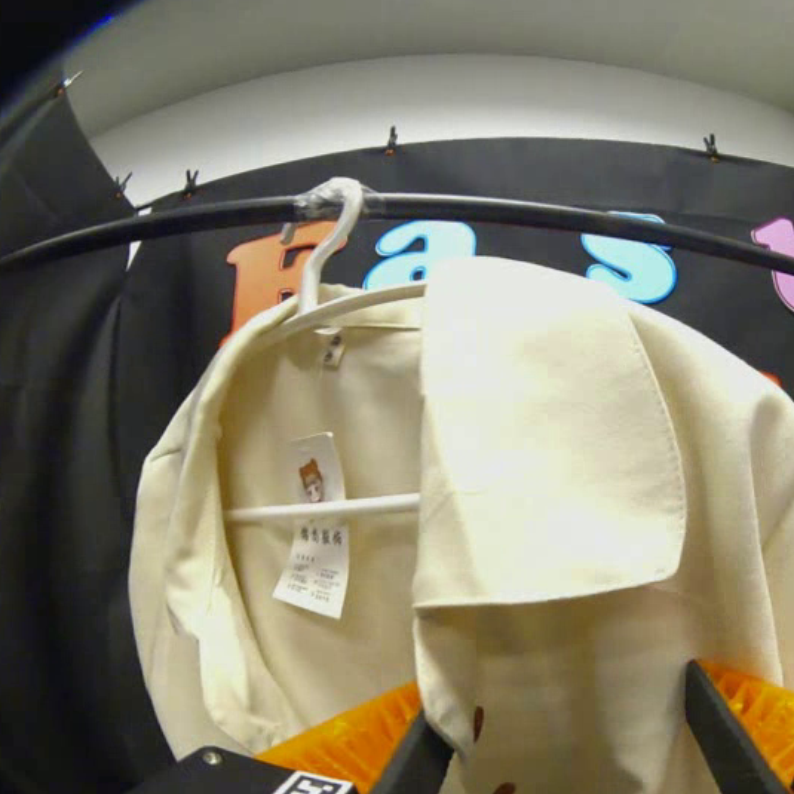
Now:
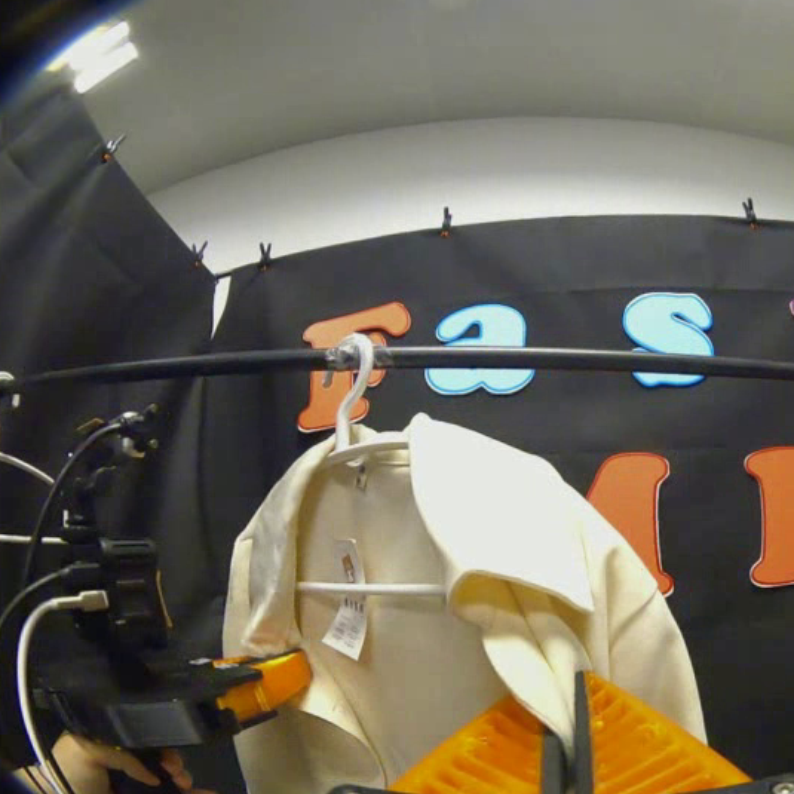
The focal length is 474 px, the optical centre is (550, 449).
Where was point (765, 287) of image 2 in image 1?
[726, 215]
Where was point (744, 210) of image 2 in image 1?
[705, 144]
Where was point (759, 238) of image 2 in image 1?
[719, 170]
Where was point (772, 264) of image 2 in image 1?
[733, 195]
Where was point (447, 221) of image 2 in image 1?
[392, 140]
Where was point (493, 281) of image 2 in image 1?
[440, 197]
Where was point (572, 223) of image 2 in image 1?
[526, 144]
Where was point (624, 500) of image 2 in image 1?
hidden
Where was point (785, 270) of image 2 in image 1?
[746, 202]
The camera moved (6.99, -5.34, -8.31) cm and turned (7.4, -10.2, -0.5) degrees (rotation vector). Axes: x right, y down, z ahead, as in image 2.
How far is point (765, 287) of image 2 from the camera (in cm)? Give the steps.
Match in image 1: (726, 215)
Lens distortion: too large to triangulate
Estimated depth: about 106.3 cm
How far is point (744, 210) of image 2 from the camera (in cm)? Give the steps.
Match in image 1: (705, 144)
Lens distortion: too large to triangulate
Estimated depth: about 116.4 cm
